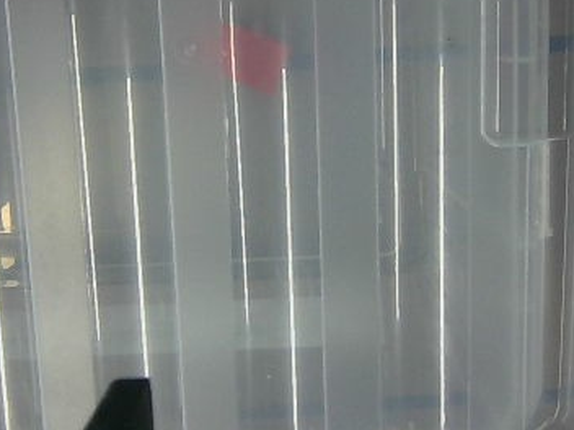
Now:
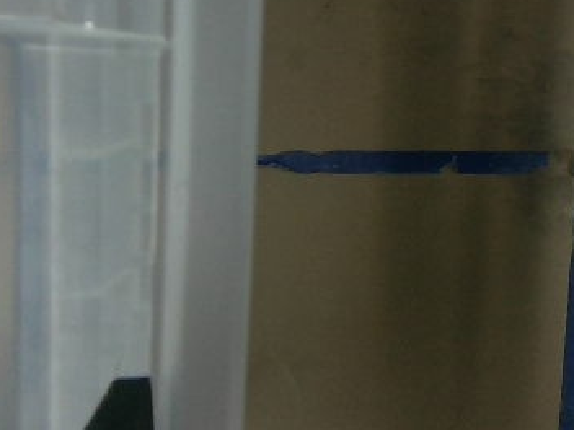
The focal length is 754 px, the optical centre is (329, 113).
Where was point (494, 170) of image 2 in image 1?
out of view
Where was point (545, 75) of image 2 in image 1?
out of view
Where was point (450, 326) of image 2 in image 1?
out of view
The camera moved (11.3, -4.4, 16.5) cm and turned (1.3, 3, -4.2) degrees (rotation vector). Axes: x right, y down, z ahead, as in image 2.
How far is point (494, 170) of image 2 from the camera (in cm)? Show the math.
In image 1: out of view, so can't triangulate
Estimated depth ≈ 32.6 cm
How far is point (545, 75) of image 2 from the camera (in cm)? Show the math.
In image 1: out of view, so can't triangulate
Estimated depth ≈ 32.2 cm
